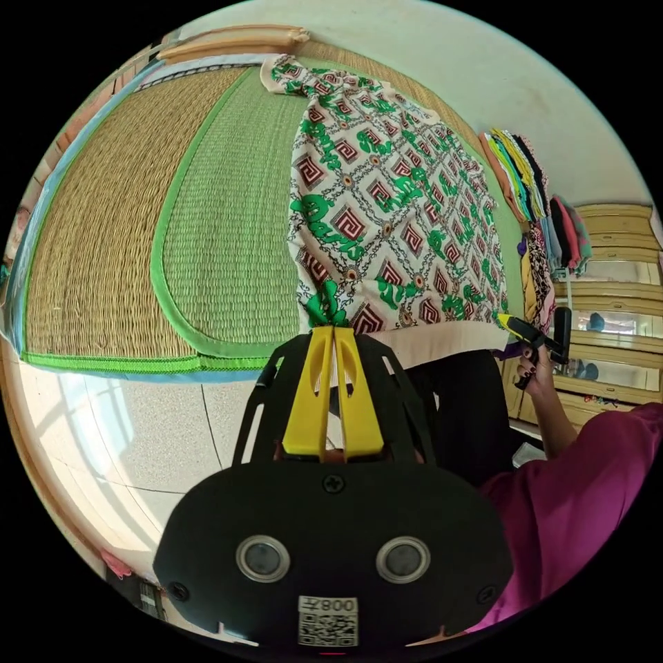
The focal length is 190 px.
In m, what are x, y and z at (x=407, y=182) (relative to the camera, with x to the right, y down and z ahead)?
(0.142, -0.305, 0.290)

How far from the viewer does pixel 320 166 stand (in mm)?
222

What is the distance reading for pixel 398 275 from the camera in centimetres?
28.7

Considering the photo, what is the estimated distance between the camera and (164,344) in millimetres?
164

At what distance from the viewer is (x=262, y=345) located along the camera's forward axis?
0.689 ft

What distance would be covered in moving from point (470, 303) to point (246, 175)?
1.608 feet

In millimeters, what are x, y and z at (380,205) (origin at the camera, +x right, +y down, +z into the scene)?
(76, -219, 271)

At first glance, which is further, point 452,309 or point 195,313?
point 452,309

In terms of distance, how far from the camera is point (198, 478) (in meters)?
0.738

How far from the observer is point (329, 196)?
9.17 inches

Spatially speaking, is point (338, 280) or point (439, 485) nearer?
point (439, 485)

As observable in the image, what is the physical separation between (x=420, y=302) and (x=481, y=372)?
27.6 cm

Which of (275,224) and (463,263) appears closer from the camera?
(275,224)

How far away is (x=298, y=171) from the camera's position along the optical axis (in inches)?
8.08

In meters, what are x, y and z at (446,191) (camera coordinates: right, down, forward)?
(0.282, -0.370, 0.354)

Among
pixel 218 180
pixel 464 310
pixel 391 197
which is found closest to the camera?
pixel 218 180

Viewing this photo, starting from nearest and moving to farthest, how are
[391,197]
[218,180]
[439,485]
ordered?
[439,485], [218,180], [391,197]

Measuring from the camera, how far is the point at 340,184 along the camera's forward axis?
239 mm

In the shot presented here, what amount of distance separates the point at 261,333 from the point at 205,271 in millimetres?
96

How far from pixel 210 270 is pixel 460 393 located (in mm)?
510

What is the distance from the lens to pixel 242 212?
191 mm

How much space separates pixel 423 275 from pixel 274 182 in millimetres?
279

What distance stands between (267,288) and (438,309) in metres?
0.291
